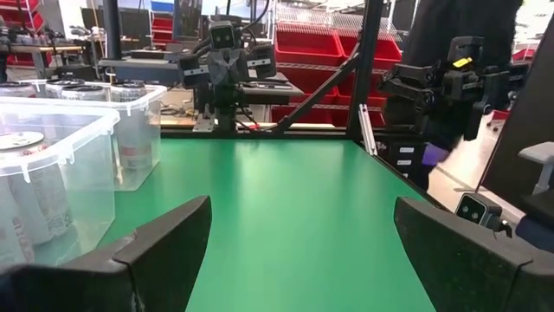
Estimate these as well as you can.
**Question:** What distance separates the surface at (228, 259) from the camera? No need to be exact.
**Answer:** The camera is 13 inches from the surface at (228, 259).

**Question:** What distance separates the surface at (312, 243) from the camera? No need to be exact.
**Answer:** The camera is 14 inches from the surface at (312, 243).

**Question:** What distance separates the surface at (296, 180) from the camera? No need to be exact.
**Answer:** The camera is 21 inches from the surface at (296, 180).

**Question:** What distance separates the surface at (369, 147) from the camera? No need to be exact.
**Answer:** The camera is 28 inches from the surface at (369, 147).

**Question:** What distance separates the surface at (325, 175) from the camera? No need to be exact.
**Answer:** The camera is 22 inches from the surface at (325, 175).

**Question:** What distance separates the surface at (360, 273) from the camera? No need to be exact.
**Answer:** The camera is 12 inches from the surface at (360, 273).

